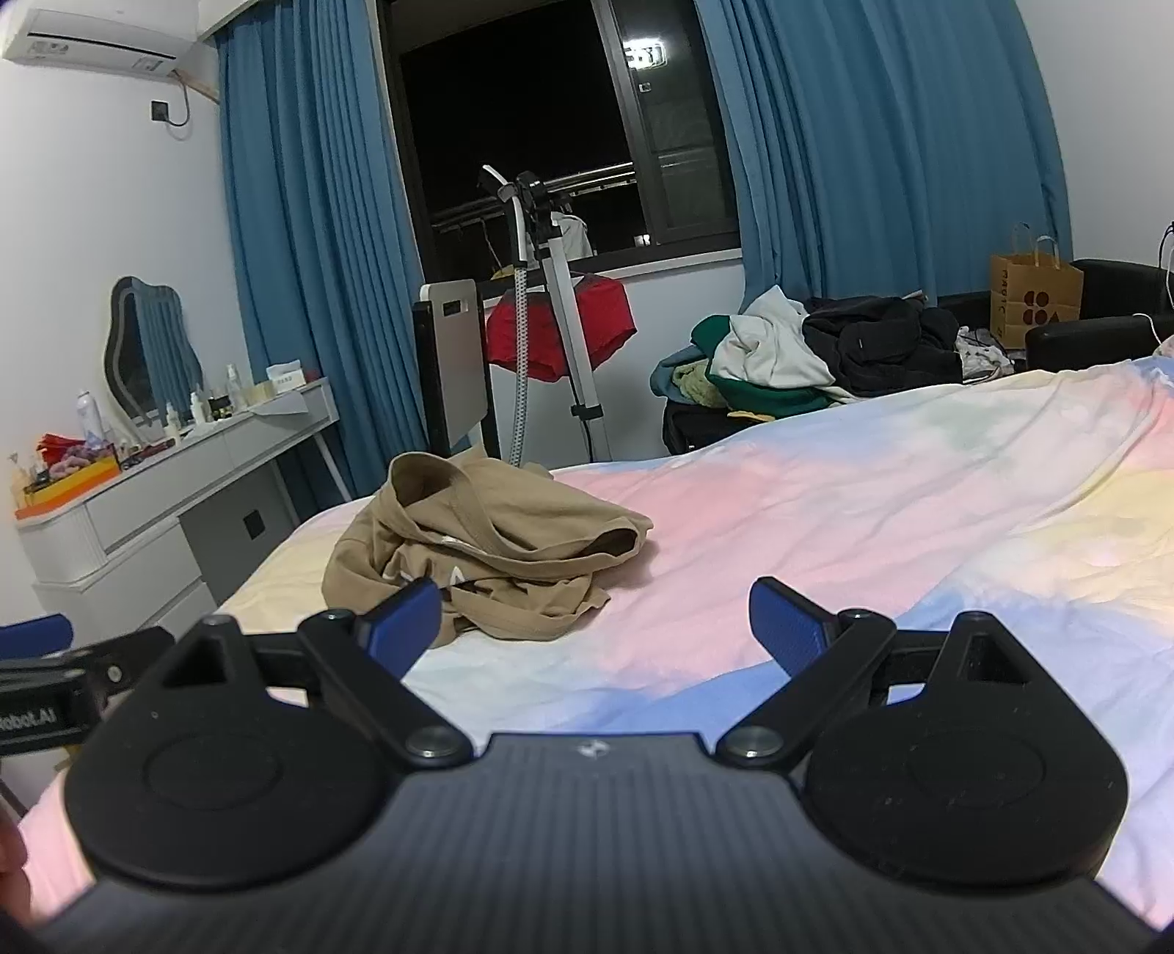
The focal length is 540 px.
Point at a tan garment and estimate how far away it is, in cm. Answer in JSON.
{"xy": [511, 544], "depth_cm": 38.2}
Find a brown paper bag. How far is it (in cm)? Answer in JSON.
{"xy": [1033, 286], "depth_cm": 114.8}
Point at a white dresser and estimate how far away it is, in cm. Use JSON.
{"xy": [156, 544], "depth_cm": 98.2}
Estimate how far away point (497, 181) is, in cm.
110.9
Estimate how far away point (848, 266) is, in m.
1.48
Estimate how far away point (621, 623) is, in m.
0.37
